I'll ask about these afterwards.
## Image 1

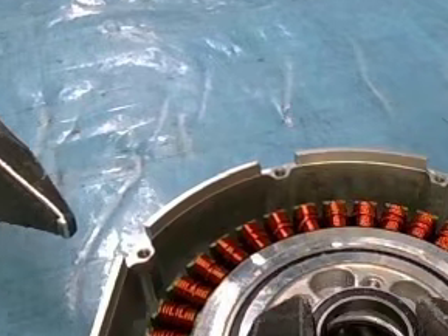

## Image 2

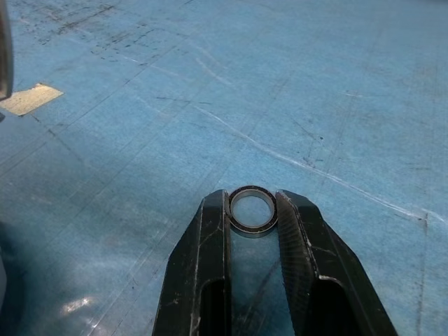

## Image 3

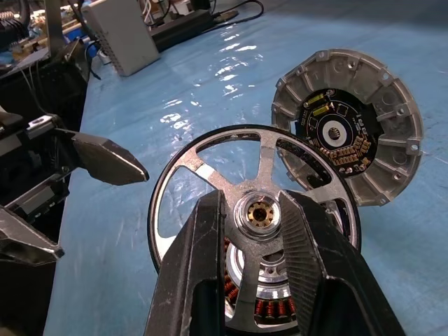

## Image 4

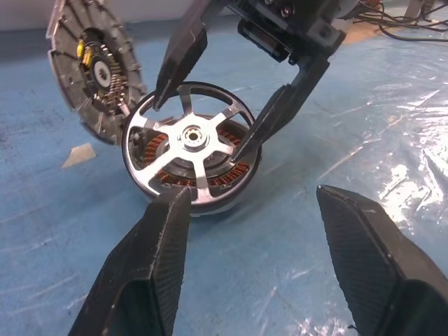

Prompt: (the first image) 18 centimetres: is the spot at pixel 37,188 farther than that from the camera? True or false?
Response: false

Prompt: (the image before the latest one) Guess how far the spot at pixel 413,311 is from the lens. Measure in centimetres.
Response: The spot at pixel 413,311 is at a depth of 14.6 centimetres.

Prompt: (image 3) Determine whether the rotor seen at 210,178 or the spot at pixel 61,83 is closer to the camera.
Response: When the rotor seen at 210,178 and the spot at pixel 61,83 are compared by distance to the camera, the closer is the rotor seen at 210,178.

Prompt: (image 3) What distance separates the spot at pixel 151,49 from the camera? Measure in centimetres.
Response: Along the camera's viewing axis, the spot at pixel 151,49 is 76.0 centimetres out.

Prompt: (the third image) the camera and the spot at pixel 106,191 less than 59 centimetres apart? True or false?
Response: true

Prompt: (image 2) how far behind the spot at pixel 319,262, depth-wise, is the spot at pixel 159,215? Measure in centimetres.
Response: From the camera, the spot at pixel 159,215 is more distant than the spot at pixel 319,262 by 3.9 centimetres.

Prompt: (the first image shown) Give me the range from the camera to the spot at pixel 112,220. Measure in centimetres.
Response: Seen from the camera, the spot at pixel 112,220 lies at a depth of 17.3 centimetres.

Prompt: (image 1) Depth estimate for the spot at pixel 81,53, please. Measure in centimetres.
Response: The camera is separated from the spot at pixel 81,53 by 24.4 centimetres.

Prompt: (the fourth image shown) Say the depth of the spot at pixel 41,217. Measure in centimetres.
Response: The spot at pixel 41,217 is at a depth of 18.1 centimetres.

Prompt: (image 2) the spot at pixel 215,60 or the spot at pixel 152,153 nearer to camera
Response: Weighing the spot at pixel 215,60 against the spot at pixel 152,153 for camera distance, the nearer is the spot at pixel 152,153.

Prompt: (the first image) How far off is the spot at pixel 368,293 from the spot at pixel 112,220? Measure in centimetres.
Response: The vector from the spot at pixel 112,220 to the spot at pixel 368,293 has a length of 9.1 centimetres.

